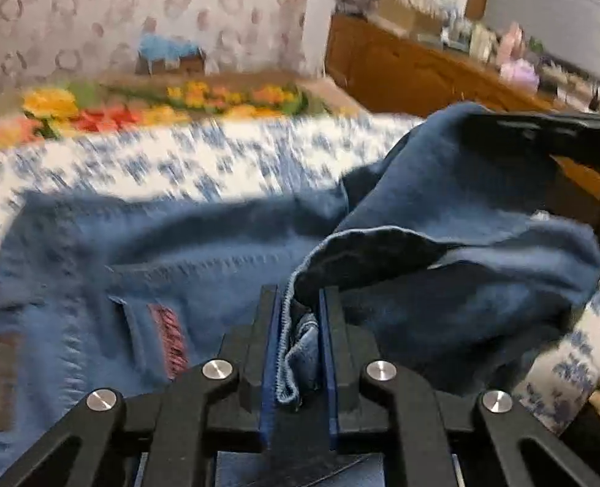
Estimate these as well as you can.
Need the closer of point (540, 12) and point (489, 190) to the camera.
point (489, 190)
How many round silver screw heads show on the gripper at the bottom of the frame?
There are four round silver screw heads.
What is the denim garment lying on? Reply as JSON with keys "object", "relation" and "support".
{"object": "denim garment", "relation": "on", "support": "blue-and-white floral cover"}
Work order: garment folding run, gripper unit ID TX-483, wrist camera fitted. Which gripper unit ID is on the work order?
The gripper unit ID is TX-483.
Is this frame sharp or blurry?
It's somewhat blurry, especially toward the background.
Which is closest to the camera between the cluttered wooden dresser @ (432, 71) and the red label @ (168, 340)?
red label
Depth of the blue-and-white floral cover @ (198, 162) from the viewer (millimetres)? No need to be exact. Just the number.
383
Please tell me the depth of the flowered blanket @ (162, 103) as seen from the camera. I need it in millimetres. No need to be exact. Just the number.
1145
